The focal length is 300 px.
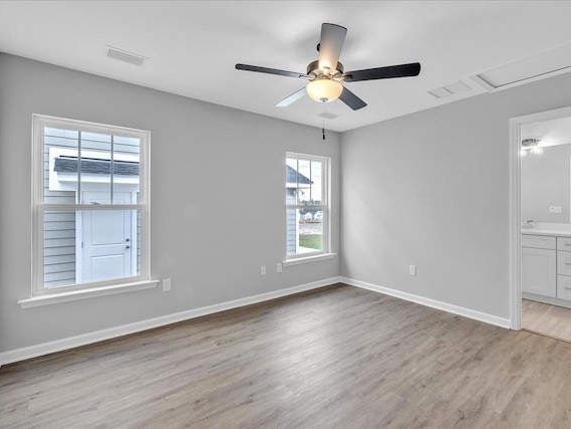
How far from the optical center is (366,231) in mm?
4666

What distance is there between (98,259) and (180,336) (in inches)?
44.4

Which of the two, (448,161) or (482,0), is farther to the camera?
(448,161)

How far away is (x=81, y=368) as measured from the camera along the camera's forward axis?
2500mm

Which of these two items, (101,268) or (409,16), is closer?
(409,16)

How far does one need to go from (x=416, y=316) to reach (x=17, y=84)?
458 centimetres

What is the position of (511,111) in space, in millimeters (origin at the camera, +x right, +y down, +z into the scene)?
(2416, -1104, 3062)

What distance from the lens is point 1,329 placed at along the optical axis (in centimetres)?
258

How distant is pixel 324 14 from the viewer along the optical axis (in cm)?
197

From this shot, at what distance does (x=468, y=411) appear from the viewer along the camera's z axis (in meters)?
1.88

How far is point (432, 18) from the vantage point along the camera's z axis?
199cm

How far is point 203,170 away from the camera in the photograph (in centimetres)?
364

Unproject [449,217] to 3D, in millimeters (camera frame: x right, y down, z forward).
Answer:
(2056, 38, 3627)

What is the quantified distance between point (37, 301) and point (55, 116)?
166 centimetres

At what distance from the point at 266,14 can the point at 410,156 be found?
2.80m

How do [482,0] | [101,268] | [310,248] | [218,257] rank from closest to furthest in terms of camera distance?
[482,0]
[101,268]
[218,257]
[310,248]

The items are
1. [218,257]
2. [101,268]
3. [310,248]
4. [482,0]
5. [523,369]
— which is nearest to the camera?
[482,0]

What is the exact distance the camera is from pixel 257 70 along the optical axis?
2.16 m

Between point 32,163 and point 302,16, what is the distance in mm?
2599

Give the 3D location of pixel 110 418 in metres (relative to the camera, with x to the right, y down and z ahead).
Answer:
(-1.09, 1.28, 1.91)

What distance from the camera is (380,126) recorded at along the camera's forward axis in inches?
174

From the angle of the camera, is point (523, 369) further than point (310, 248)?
No

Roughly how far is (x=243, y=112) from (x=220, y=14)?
1.92 metres
